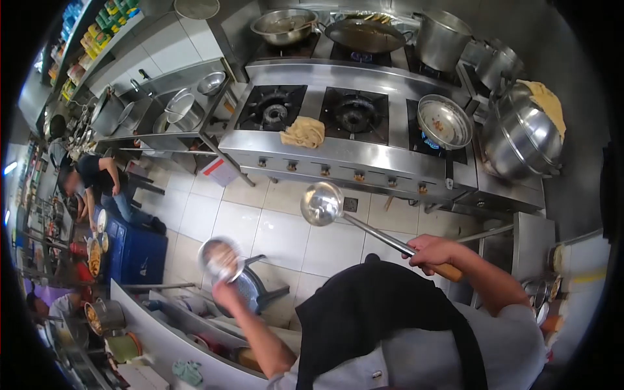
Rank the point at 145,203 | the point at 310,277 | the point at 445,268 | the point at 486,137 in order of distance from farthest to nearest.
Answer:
the point at 145,203
the point at 310,277
the point at 486,137
the point at 445,268

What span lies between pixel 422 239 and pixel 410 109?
2.212 feet

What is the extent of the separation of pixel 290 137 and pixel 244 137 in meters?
0.223

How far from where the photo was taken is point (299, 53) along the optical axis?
84.0cm

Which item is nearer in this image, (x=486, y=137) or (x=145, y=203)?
(x=486, y=137)

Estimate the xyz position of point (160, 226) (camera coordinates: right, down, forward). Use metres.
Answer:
(-1.487, 0.323, 1.535)

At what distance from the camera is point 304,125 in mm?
797

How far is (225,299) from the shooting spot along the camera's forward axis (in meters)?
0.465

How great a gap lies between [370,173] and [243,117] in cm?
65.7

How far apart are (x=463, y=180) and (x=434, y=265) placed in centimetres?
73.0

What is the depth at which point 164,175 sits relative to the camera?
5.862ft

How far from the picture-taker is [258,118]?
0.953 meters

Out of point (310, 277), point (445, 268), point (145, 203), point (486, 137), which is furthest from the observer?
point (145, 203)

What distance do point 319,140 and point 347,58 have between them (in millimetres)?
546

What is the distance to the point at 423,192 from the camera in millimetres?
822

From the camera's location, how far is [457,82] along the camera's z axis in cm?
69.9

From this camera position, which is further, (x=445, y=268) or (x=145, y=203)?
(x=145, y=203)

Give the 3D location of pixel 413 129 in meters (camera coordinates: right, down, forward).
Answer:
(0.461, -0.290, 0.785)

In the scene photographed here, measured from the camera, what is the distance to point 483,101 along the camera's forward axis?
65.9cm

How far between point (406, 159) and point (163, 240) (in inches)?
82.62

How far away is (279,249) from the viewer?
1463mm

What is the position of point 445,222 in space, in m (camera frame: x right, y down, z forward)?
(1.052, 0.231, 1.309)
